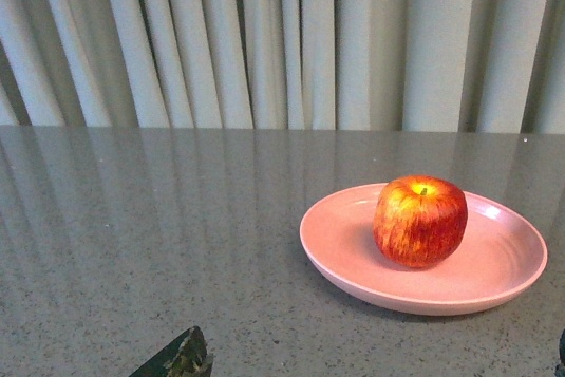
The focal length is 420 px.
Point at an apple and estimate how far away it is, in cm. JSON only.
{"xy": [420, 210], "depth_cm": 29.4}
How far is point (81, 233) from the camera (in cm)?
39.0
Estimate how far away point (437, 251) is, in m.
0.31
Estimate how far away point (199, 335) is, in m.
0.09
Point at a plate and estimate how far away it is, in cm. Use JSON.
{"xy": [498, 259], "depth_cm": 34.4}
